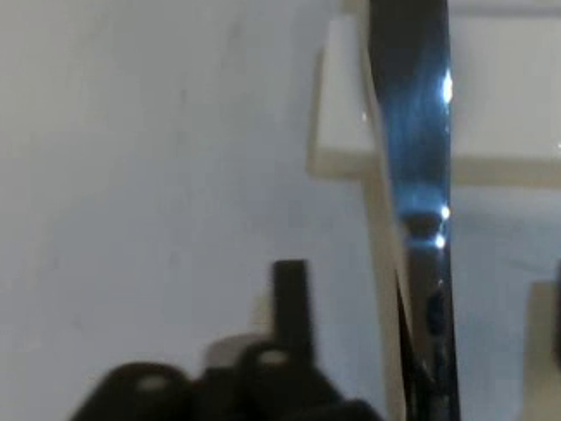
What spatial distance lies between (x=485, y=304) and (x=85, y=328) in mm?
87

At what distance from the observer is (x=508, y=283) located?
221mm

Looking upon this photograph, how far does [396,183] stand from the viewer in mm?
206

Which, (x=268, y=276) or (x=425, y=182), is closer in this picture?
(x=425, y=182)

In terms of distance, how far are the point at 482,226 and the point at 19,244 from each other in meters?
0.104

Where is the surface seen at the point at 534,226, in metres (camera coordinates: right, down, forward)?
(0.053, 0.003, 0.222)

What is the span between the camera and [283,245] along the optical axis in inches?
9.07

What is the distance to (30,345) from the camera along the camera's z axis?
23.5 cm

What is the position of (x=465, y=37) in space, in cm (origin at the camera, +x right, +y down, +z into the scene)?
(3.9, -3.7, 21.9)

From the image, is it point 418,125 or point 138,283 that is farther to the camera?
point 138,283

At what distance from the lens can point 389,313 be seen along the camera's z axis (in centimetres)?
22.3

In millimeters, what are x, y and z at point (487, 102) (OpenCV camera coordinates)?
(43, -22, 216)

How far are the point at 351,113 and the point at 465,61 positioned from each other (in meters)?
0.026

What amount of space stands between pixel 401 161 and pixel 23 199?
92mm

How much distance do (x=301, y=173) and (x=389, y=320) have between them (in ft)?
0.124

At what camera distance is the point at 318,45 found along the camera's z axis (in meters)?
0.241

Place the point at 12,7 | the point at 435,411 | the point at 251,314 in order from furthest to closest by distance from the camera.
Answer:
the point at 12,7 → the point at 251,314 → the point at 435,411

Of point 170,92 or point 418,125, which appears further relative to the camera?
point 170,92

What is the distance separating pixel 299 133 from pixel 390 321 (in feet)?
0.153

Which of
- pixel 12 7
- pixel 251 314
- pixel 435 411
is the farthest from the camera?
pixel 12 7

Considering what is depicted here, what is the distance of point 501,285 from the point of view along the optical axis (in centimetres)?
22.1

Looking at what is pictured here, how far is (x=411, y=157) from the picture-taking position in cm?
20.6

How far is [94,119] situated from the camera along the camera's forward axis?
0.805ft
